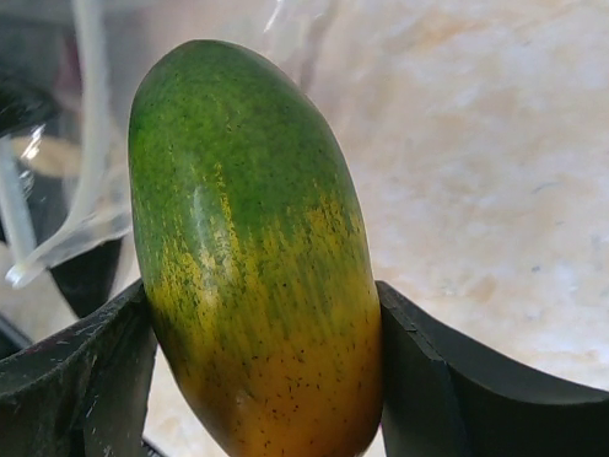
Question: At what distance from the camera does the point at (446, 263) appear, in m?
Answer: 0.374 m from the camera.

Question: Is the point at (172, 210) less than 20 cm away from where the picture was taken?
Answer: Yes.

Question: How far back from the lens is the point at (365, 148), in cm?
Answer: It's about 40.5 cm away.

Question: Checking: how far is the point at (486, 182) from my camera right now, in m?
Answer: Roughly 0.365 m from the viewpoint.

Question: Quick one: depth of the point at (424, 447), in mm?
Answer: Around 84 mm.

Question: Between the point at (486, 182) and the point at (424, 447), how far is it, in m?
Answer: Around 0.312 m.

